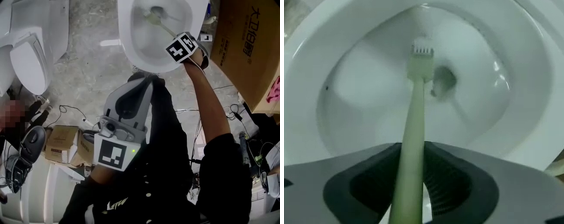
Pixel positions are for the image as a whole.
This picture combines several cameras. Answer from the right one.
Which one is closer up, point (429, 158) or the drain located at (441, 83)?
Point (429, 158) is closest.

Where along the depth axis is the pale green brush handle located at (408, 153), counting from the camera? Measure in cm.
Its depth is about 11.0 centimetres.

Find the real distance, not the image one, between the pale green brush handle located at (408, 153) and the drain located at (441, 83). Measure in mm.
It's about 278 millimetres.

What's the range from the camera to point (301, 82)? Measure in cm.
It's about 15.8 centimetres away.

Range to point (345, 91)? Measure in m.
Around 0.271 metres.

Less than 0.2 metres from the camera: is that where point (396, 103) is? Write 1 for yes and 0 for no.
0

